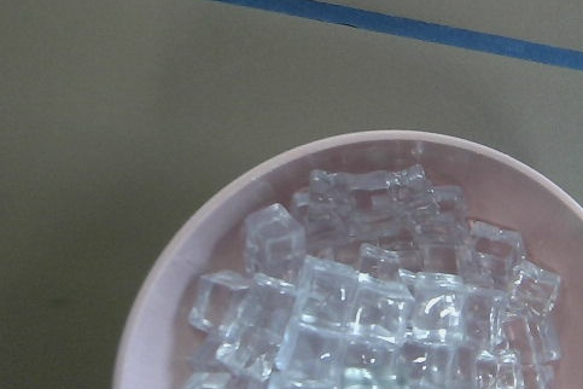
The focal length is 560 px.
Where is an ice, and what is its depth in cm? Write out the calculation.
Position in the image: (275, 242)
Opposite edges: (274, 204), (274, 277)
Apparent size = 277 − 204 = 73 px
Physical size ≈ 3.2 cm
Distance from the camera = focal length × physical size / apparent size = 560 × 3.2 / 73 = 24.5 cm
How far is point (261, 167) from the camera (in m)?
0.197
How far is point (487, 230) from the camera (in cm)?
26.3
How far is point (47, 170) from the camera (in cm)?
28.7
